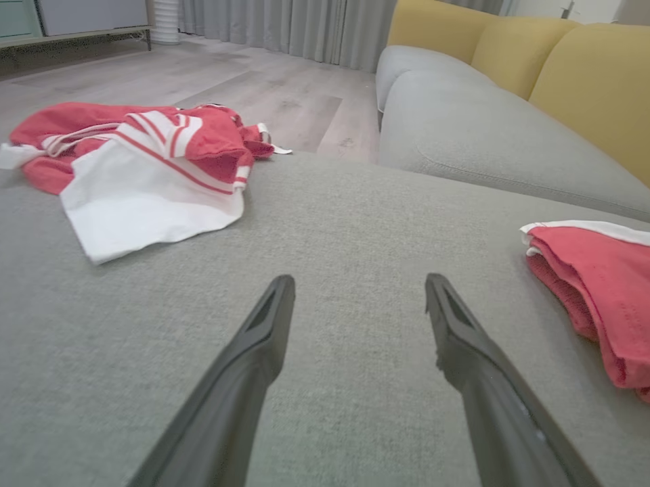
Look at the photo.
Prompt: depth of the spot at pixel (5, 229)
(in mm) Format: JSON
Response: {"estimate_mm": 241}

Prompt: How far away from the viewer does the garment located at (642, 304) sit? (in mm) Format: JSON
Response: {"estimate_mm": 164}

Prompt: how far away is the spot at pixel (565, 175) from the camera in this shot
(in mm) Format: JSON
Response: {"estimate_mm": 580}

